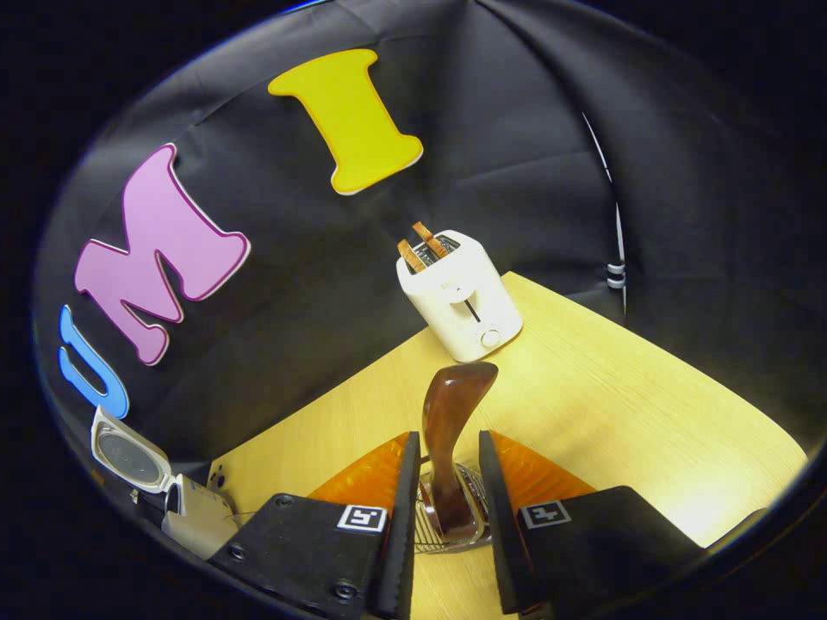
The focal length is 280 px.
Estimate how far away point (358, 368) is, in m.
0.607
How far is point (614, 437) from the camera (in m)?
0.218
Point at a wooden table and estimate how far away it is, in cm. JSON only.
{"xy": [617, 413], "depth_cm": 23.7}
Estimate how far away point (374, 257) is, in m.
0.489
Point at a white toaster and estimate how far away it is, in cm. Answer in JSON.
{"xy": [460, 296], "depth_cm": 36.0}
